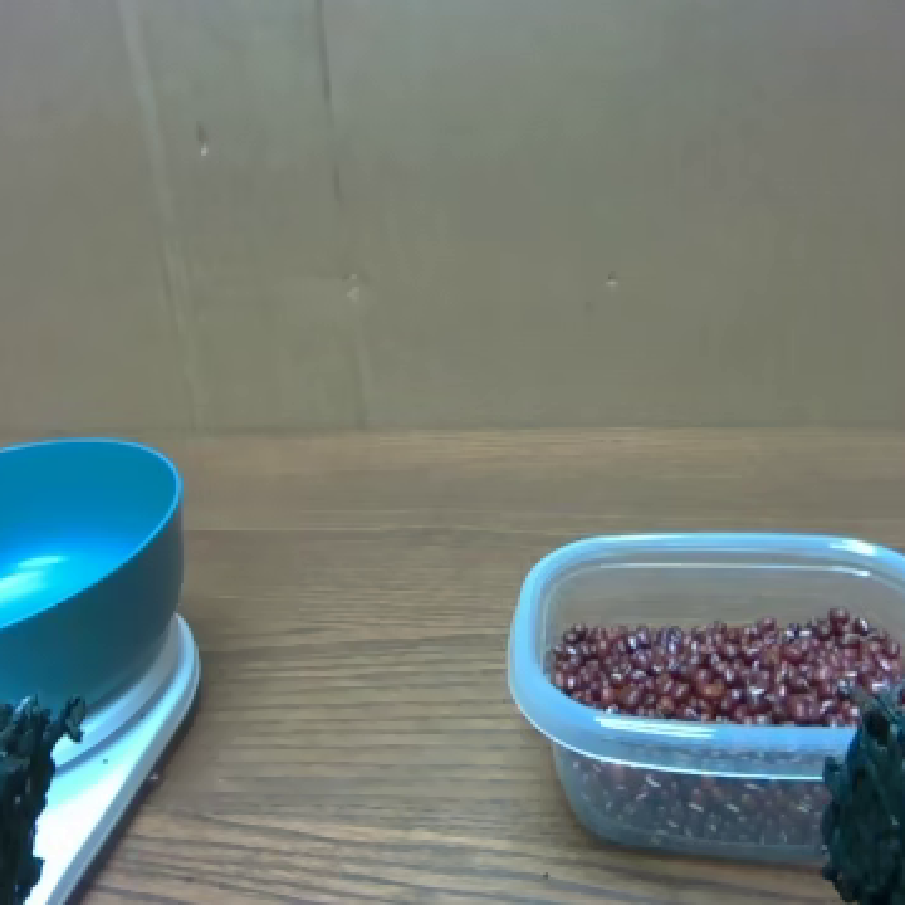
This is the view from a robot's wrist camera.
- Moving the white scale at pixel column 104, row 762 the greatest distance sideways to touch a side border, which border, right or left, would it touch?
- right
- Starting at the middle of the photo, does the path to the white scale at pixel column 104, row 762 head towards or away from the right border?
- away from
